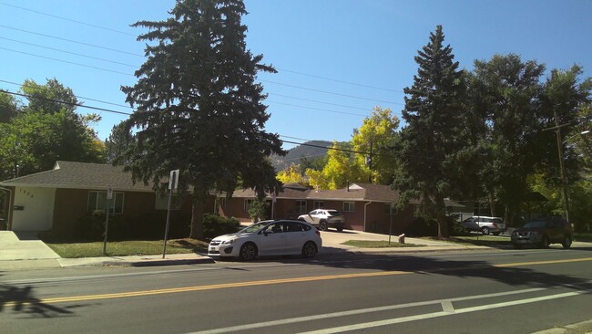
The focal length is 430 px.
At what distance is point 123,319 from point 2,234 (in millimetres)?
20311

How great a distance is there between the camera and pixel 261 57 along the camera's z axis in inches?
867

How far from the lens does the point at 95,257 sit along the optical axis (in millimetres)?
15578

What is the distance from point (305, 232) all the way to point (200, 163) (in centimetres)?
585

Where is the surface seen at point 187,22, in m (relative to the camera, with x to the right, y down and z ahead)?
(-5.39, -7.15, 21.08)

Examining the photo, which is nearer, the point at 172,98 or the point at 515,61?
the point at 172,98

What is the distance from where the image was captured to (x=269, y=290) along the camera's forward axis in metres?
9.53

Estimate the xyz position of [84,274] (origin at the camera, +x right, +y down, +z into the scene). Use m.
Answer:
(-6.01, 3.03, 12.07)

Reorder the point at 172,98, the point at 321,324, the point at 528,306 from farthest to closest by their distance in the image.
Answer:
the point at 172,98
the point at 528,306
the point at 321,324

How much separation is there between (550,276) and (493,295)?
15.7 ft

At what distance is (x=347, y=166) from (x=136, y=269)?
46509 millimetres

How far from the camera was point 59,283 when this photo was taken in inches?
404

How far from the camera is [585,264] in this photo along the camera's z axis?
17156mm

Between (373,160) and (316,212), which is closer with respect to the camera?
(316,212)

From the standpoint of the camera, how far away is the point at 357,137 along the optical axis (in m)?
57.5

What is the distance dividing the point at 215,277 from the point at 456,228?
30.1 metres

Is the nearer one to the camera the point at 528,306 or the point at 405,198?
the point at 528,306

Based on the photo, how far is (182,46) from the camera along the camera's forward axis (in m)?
20.0

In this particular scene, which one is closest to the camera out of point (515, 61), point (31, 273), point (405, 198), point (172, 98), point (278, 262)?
point (31, 273)

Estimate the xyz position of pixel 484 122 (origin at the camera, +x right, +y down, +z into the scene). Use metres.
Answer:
(19.39, -4.55, 43.88)

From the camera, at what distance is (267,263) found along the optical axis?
608 inches

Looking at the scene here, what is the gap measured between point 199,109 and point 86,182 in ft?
28.9

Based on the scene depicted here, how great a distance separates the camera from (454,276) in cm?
1240
